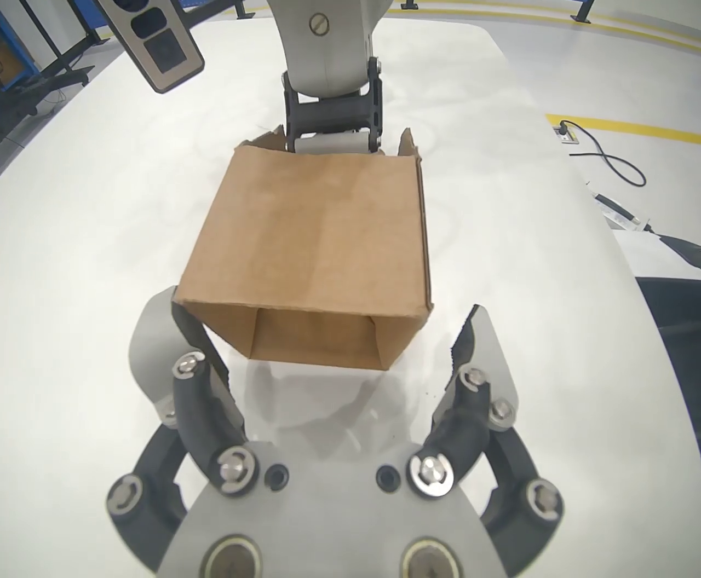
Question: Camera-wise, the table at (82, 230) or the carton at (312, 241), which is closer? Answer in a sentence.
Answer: That would be the carton.

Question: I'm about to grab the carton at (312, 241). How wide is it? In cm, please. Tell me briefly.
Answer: Probably around 8.5 centimeters.

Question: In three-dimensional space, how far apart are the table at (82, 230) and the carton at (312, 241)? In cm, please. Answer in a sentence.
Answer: I get 23.1 centimeters.

